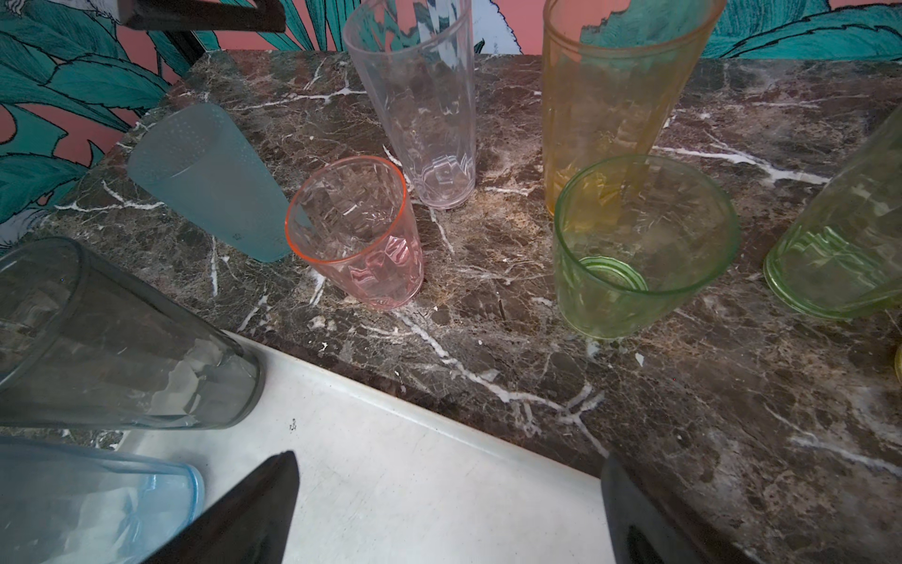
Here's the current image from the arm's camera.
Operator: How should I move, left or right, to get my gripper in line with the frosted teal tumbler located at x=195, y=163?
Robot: left
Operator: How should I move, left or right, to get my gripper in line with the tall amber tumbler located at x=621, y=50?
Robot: right
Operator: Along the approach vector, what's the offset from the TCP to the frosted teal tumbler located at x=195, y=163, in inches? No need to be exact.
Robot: ~7 in
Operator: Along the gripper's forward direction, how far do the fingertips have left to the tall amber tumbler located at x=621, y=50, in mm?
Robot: ~117 mm
